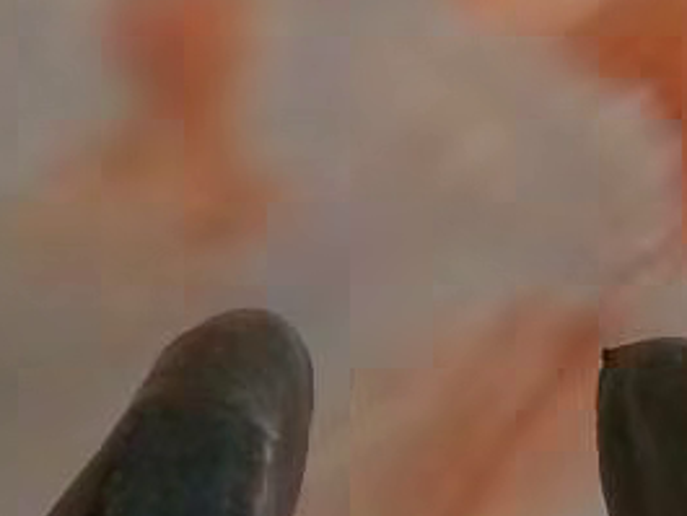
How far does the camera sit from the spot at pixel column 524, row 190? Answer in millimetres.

151 mm

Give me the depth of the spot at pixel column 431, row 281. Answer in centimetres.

15.9 cm

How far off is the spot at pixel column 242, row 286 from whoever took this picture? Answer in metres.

0.160 m

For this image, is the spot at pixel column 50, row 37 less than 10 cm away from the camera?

No

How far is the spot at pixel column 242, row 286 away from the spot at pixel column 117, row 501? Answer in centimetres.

9.7 cm

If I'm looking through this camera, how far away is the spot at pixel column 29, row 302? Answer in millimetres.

162 mm

